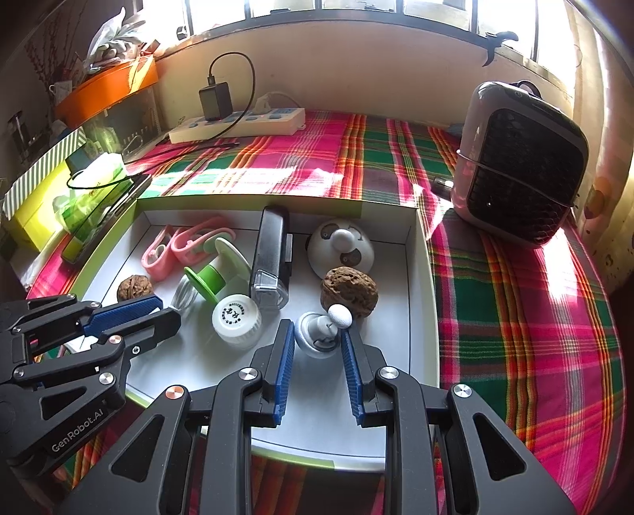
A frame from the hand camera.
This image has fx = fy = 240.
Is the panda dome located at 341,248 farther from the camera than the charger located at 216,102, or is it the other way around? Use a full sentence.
Comparing the charger located at 216,102 and the panda dome located at 341,248, the more distant object is the charger.
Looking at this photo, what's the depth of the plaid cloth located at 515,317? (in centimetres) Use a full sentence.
Looking through the camera, the plaid cloth located at 515,317 is about 13.0 cm away.
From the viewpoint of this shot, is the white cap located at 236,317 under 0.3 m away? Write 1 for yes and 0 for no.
1
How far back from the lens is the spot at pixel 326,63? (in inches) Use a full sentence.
In this image, the depth of the spot at pixel 326,63 is roughly 12.8 in.
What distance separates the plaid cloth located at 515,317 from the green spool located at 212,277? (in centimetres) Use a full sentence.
The distance separating the plaid cloth located at 515,317 and the green spool located at 212,277 is roughly 20.8 cm.
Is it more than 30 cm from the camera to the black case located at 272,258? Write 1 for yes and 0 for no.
0
